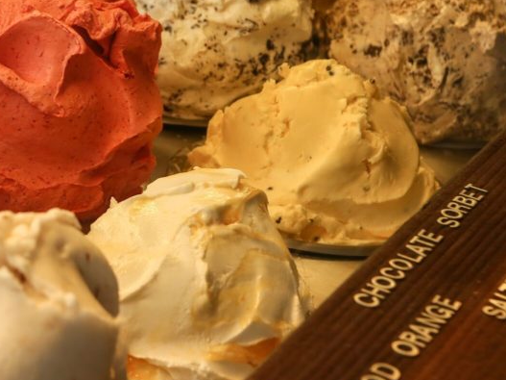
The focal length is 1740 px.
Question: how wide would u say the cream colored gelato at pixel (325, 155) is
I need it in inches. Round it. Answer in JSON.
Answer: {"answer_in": 6}

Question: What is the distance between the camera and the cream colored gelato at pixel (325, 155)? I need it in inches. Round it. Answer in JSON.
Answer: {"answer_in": 44}

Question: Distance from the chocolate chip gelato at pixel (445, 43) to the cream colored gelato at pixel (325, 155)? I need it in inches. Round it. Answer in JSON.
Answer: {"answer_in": 6}

